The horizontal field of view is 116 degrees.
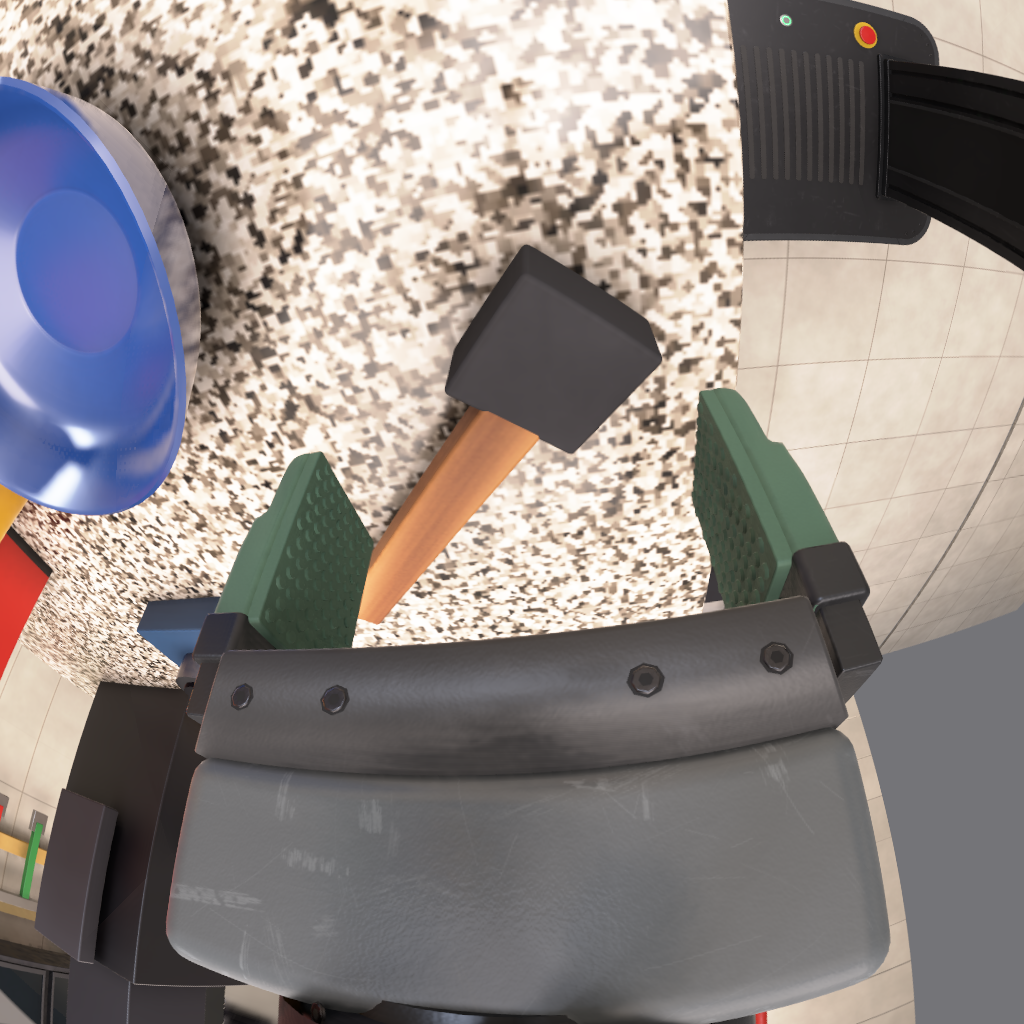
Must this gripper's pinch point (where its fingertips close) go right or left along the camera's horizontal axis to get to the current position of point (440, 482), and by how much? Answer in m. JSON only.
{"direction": "left", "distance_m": 0.028}

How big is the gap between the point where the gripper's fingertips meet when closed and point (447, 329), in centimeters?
7.3

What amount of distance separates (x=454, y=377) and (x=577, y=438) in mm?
47

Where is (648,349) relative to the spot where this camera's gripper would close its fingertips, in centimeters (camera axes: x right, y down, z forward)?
(4.1, -4.0, 1.3)

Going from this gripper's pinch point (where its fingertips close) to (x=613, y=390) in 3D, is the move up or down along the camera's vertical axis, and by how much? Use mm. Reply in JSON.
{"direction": "up", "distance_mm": 29}

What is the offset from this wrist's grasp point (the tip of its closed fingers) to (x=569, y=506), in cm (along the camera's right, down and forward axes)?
(2.6, 0.7, 10.6)

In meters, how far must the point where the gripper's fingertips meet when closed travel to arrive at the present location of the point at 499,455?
0.050

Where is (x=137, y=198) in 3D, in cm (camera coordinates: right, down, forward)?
(-9.1, -7.6, 8.2)

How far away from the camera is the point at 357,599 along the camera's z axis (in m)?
0.133

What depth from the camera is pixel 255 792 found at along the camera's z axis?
0.185 feet

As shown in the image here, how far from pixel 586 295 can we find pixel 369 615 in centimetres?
21.0

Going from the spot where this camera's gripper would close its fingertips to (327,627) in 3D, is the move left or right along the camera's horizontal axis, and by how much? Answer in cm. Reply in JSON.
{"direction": "left", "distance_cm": 4.6}

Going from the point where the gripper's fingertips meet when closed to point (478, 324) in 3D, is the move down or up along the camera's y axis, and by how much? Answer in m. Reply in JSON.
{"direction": "up", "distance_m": 0.050}

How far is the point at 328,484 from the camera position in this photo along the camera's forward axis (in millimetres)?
124

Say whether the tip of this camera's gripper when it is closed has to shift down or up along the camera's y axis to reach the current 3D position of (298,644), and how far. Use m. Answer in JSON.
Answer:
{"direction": "down", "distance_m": 0.039}

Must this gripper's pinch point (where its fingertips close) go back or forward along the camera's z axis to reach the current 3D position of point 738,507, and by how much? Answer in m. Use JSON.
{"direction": "back", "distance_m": 0.039}

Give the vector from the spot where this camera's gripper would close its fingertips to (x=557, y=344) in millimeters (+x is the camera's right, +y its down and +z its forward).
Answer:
(13, -40, 13)

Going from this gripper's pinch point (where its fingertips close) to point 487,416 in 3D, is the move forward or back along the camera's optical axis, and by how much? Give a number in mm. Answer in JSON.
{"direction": "forward", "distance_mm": 35}

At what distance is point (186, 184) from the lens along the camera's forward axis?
0.122 meters

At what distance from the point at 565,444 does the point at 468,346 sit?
0.159ft
